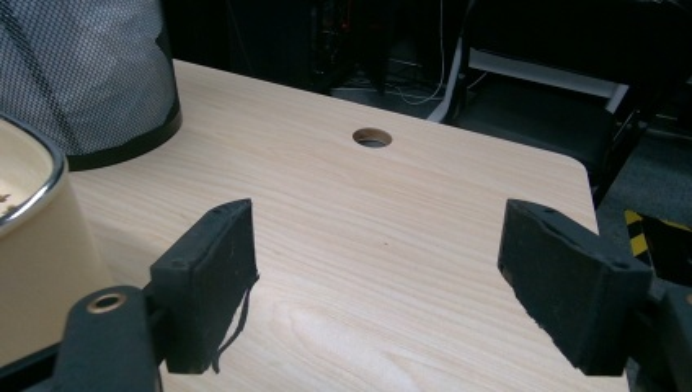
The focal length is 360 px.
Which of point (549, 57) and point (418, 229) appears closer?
point (418, 229)

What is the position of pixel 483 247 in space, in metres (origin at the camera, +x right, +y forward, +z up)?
(0.122, 0.308, -0.044)

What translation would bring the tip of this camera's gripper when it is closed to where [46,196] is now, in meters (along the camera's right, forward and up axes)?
(-0.120, 0.019, 0.008)

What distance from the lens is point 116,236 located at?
0.29 meters

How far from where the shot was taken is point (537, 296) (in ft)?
0.27

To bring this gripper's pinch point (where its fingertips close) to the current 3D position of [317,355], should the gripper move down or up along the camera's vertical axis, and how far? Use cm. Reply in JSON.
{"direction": "down", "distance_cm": 9.2}

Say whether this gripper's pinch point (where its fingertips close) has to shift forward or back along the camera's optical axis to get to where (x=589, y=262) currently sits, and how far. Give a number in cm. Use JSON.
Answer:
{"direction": "back", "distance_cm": 4.5}

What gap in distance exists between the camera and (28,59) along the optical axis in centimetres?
28.4

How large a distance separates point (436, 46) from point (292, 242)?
2.14 metres

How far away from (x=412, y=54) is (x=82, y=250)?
2457 mm

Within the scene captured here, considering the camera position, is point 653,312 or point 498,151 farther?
point 498,151

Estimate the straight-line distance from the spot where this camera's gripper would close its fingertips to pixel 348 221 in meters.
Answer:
0.21

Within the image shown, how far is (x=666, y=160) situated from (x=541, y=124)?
4.441ft

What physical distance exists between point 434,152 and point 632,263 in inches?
14.67

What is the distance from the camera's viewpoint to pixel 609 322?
66mm

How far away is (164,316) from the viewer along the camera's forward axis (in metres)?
0.07

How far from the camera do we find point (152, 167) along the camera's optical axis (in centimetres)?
36.6

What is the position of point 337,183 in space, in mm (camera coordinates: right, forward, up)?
(-8, 365, 14)

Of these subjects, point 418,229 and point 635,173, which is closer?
point 418,229

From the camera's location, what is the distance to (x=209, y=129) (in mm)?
435

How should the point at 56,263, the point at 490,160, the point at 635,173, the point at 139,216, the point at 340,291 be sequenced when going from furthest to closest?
the point at 635,173 > the point at 490,160 > the point at 139,216 > the point at 340,291 > the point at 56,263

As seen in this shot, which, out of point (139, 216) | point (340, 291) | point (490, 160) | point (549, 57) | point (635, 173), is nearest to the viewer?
point (340, 291)

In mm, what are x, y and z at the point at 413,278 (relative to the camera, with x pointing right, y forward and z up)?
(54, 277, -64)

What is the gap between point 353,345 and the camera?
0.23 meters

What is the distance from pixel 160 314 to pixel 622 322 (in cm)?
8.6

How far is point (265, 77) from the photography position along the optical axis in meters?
1.93

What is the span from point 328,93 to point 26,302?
2.07 metres
